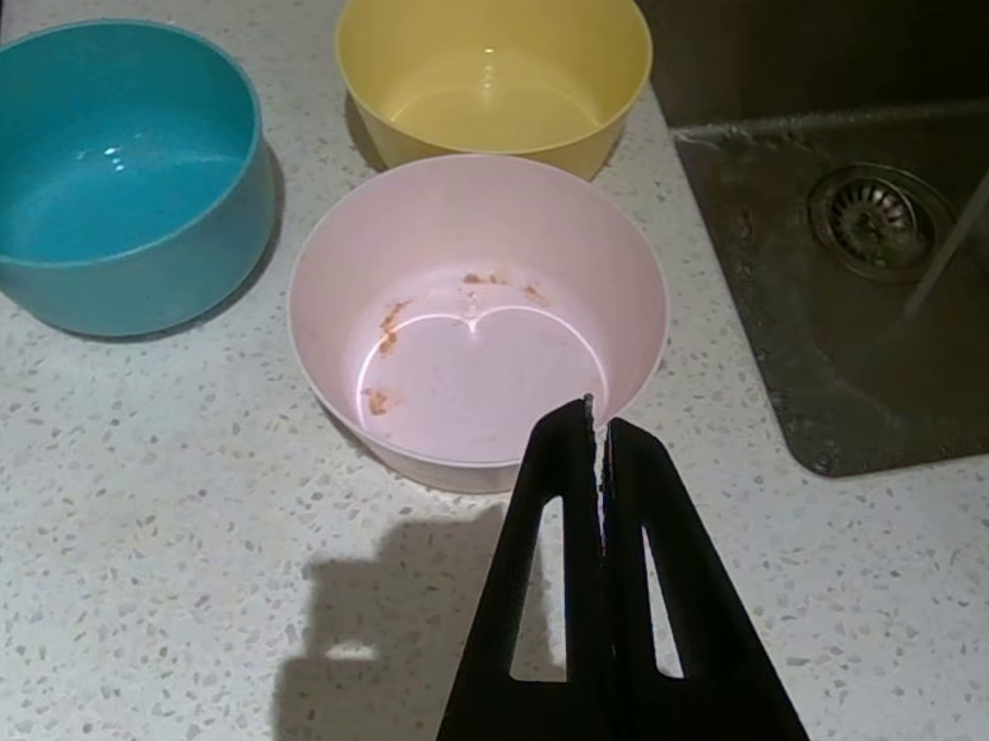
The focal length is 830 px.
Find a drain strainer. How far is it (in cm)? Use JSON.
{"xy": [878, 211], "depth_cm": 65.8}
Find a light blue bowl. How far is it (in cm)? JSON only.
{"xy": [91, 173], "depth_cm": 33.2}
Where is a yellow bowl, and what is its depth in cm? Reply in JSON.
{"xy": [510, 78], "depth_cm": 36.7}
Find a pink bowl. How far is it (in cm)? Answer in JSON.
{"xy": [476, 278], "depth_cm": 31.9}
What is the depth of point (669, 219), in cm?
34.6
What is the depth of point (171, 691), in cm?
25.8
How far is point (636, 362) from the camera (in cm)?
28.0
